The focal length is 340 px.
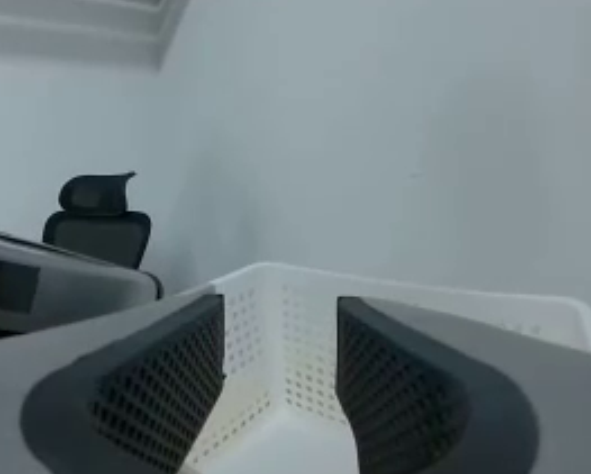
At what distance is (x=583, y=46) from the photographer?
47.1 cm

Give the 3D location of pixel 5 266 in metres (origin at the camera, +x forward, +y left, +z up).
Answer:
(0.110, 0.109, -0.018)

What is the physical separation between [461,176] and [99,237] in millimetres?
1102

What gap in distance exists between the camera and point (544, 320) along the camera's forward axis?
261 millimetres

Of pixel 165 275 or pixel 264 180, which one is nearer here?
pixel 264 180

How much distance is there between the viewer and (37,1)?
994 mm

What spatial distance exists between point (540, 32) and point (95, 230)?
137.5cm

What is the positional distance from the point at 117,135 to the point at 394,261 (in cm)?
129.1

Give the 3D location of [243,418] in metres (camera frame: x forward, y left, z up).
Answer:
(0.438, 0.063, -0.235)

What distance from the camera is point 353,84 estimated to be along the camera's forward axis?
0.817m

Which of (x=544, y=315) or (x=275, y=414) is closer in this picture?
(x=544, y=315)

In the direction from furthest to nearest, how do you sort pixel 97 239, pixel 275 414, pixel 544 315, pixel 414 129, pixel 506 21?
pixel 97 239 → pixel 414 129 → pixel 506 21 → pixel 275 414 → pixel 544 315

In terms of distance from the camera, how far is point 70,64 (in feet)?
3.871

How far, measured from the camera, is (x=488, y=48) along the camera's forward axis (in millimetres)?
586

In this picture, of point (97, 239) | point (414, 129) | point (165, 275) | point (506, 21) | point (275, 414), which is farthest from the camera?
point (165, 275)

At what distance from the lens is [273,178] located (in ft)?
3.583

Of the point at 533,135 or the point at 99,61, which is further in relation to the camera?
the point at 99,61

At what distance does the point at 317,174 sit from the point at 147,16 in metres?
1.255

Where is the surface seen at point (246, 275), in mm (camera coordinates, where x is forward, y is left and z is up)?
(420, 59, -47)

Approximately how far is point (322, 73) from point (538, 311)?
809 mm

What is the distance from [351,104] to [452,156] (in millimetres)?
296

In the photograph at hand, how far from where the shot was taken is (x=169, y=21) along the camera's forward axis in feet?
4.294

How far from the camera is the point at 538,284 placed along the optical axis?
667 mm
